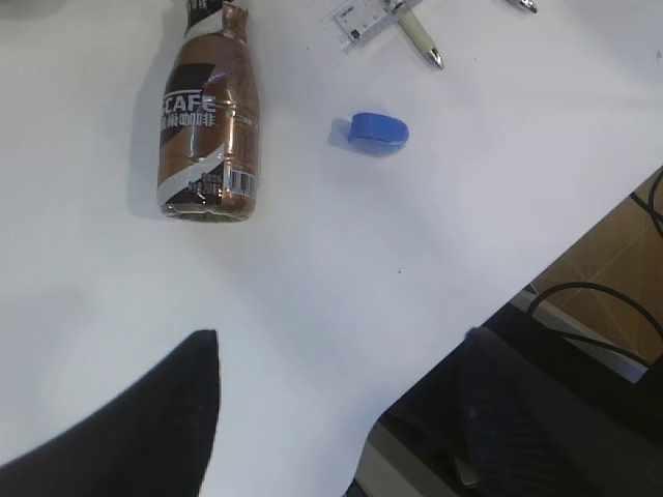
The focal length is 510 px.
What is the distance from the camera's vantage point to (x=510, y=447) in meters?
0.093

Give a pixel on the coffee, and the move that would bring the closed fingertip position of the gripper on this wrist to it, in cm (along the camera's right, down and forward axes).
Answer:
(207,125), offset (-7.3, -9.2, 17.0)

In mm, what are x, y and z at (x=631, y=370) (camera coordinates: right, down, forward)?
(360, 167, 619)

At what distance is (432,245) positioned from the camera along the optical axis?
1.231ft

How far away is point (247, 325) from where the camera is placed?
0.345 m

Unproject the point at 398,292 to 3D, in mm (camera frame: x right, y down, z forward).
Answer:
(48, 44, 368)

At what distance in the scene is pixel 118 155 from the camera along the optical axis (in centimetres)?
33.6

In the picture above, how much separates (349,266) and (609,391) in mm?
410

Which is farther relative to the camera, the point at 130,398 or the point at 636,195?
the point at 636,195

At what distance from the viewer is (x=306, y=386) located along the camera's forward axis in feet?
1.150

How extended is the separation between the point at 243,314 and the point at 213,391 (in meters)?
0.236

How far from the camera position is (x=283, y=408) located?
34.6 cm

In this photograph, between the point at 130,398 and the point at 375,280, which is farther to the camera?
the point at 375,280

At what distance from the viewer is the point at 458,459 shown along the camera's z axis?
2.179 feet

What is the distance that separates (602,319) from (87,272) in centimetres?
118.9

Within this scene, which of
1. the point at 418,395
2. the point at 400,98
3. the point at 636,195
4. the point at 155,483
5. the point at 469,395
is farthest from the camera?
the point at 636,195

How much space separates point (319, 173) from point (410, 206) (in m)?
0.072

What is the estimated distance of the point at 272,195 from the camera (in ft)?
1.162
